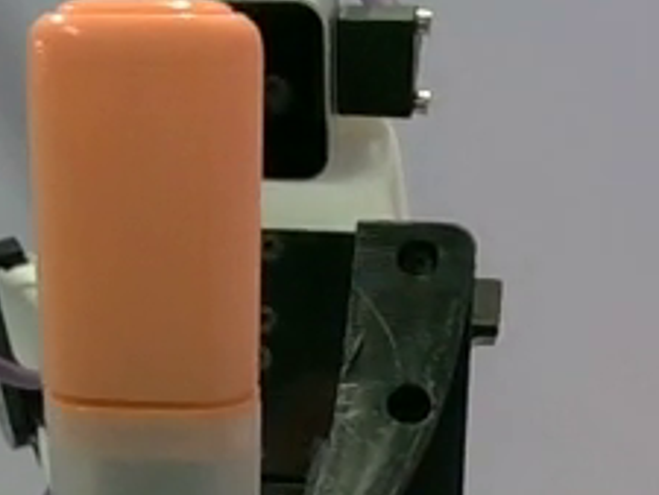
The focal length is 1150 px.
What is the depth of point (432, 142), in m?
0.73
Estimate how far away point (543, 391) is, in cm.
76.7
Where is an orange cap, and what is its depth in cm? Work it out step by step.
Location: (144, 80)
Edge pixels: (36, 202), (259, 202)
Span in pixels = 259 - 36 = 223 px
Real span: about 2.3 cm
Distance from the camera = focal length * real span / span in pixels = 1150 * 2.3 / 223 = 11.9 cm
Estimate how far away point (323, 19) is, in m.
0.23
